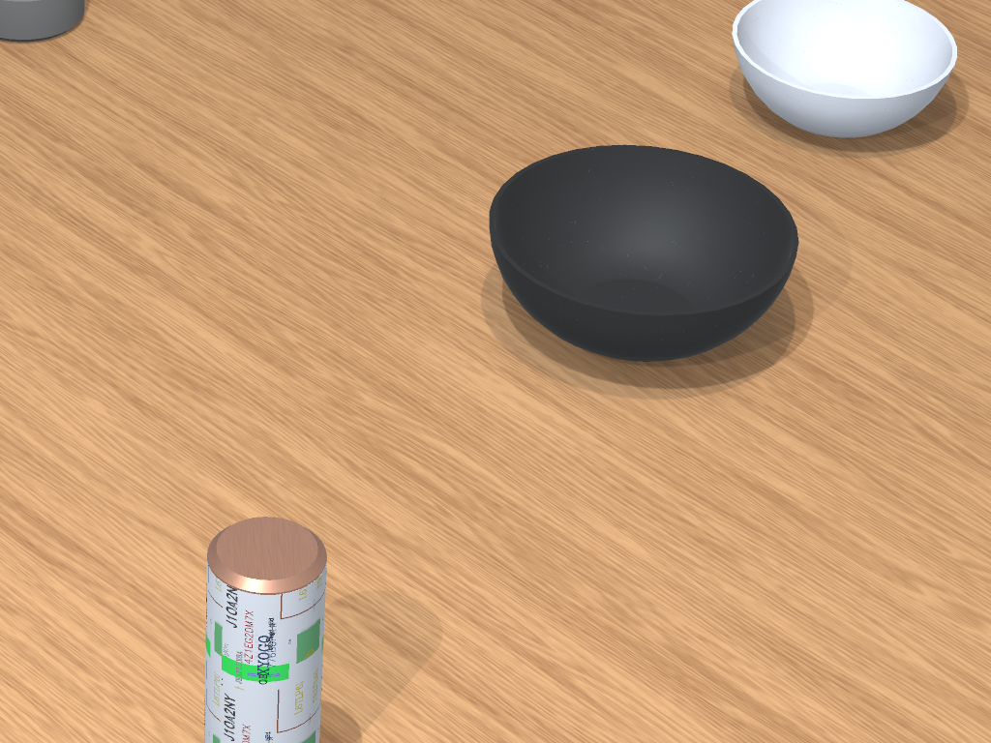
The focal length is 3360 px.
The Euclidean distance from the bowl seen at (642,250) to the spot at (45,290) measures 0.34 m.
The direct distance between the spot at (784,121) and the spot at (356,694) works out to 0.60 m.
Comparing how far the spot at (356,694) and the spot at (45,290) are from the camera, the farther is the spot at (45,290).
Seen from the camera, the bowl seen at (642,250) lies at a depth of 1.92 m.
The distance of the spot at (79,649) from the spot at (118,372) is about 0.23 m.
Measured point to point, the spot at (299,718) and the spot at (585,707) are 0.16 m apart.
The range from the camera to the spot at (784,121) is 2.07 m.
